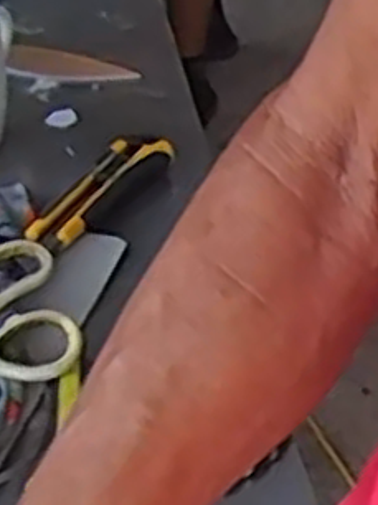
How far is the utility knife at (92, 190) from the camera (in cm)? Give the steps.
Edge pixels: (47, 248), (165, 137)
Real size parallel to the image plane ≈ 11.1 cm
Size in pixels = √((165 - 47)² + (248 - 137)²) = 162 px
Focal length ≈ 1060 px
Distance = focal length · real size / size in pixels = 1060 · 11.1 / 162 = 72.6 cm
